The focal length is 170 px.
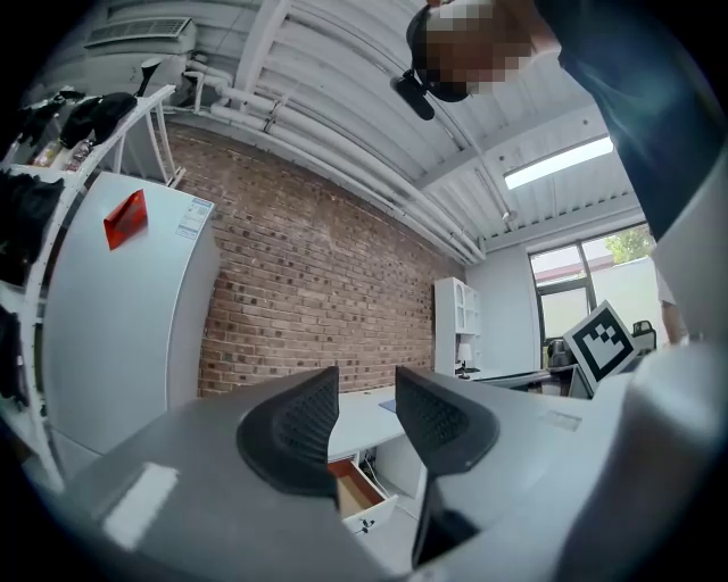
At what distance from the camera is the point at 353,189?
1.530 m

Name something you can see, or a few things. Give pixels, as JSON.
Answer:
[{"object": "drawer", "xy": [361, 495]}]

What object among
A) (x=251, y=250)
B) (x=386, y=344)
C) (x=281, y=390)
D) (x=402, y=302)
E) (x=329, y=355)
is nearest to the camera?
(x=281, y=390)

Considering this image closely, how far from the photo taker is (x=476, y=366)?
6.917 feet

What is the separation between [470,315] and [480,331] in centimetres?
57.2

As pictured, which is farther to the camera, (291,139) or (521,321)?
(521,321)

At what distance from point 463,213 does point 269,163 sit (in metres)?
2.415

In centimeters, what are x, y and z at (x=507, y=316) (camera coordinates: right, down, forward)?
(214.8, 48.7, 218.6)

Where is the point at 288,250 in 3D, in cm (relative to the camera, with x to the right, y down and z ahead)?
(-54.5, -23.5, 109.0)

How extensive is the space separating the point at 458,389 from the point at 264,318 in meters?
1.097

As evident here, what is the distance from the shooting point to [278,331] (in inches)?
37.79

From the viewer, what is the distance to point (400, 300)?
1.697m

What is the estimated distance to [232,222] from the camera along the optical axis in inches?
34.57

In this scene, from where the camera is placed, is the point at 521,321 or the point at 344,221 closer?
the point at 344,221

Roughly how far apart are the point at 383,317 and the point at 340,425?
0.965m

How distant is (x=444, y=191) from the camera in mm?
1842

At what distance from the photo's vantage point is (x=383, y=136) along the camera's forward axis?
1.272m

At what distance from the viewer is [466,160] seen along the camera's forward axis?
1.241 metres
